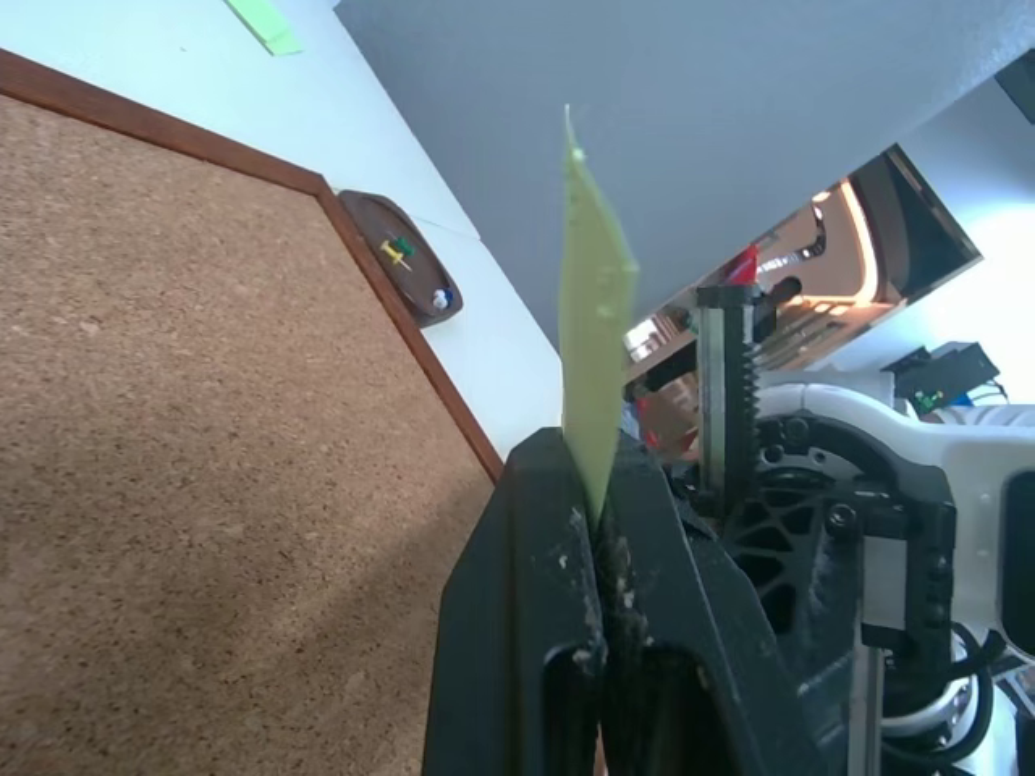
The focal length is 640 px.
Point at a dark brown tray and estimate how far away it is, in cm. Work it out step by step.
Pixel: (408, 259)
Edge pixels: (366, 193), (446, 319)
Apparent size = sqrt((446 - 366)^2 + (319 - 193)^2) = 149 px
Physical size ≈ 9.4 cm
Depth = focal length * physical size / apparent size = 640 * 9.4 / 149 = 40.4 cm
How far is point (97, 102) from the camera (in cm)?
21.5
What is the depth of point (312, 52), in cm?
51.4
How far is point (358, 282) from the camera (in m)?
0.310
